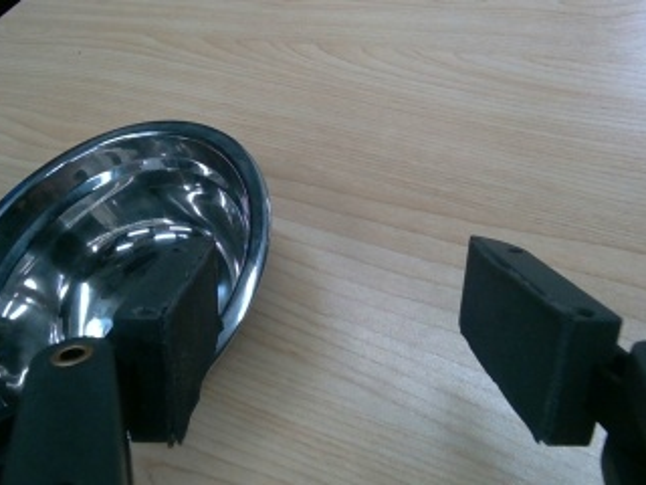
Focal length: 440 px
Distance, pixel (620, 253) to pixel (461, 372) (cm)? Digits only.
7.0
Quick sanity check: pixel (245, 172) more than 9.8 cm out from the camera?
yes
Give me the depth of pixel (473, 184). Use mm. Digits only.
185
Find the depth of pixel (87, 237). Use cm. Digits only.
19.1
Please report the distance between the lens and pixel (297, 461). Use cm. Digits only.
14.1
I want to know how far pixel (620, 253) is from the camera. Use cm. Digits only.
15.5
